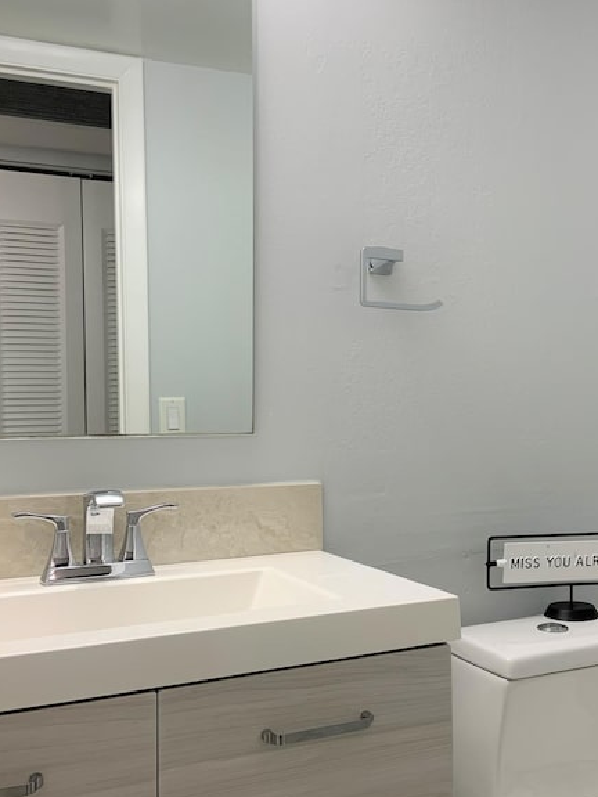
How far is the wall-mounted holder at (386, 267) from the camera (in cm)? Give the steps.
Edge pixels: (359, 303), (442, 303)
Actual size ≈ 15.5 cm
Apparent size = 442 − 359 = 83 px
Focal length ≈ 940 px
Depth = focal length × actual size / apparent size = 940 × 15.5 / 83 = 175.5 cm
